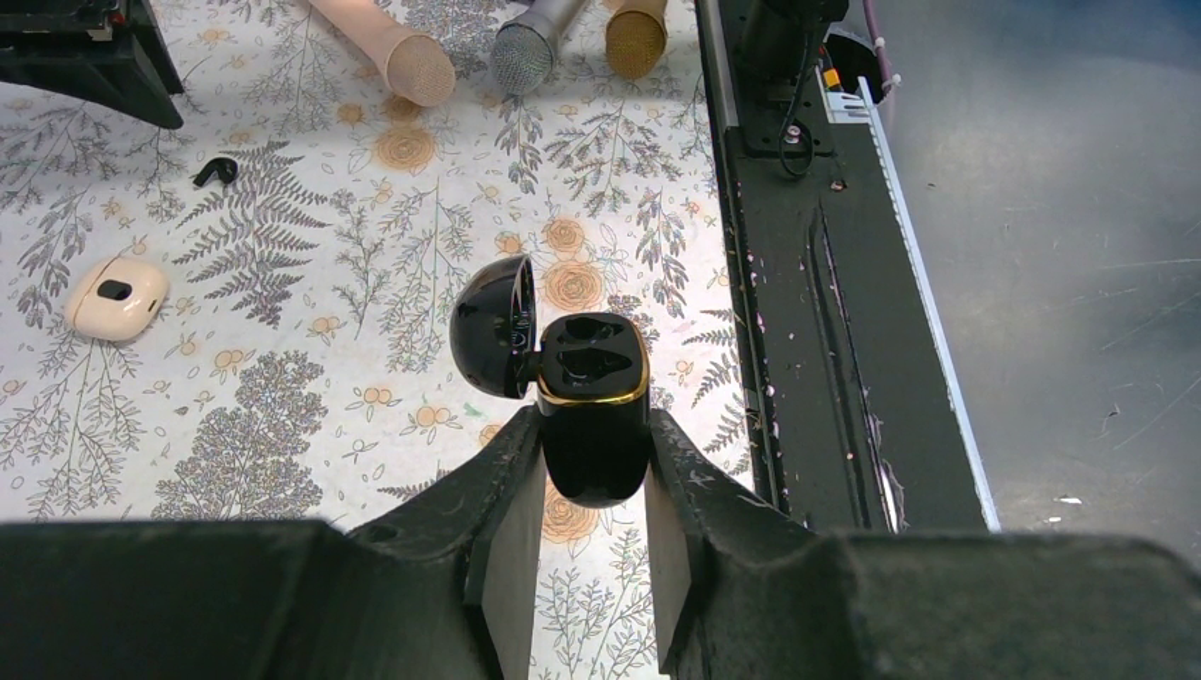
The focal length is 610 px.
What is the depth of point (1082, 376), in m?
0.407
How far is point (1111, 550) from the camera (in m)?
0.033
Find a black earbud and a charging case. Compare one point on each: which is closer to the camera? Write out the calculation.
Black earbud: pixel (223, 166), depth ≈ 42.3 cm
Charging case: pixel (114, 303), depth ≈ 35.9 cm
Comparison: 35.9 < 42.3
Closer: charging case
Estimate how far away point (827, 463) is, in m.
0.370
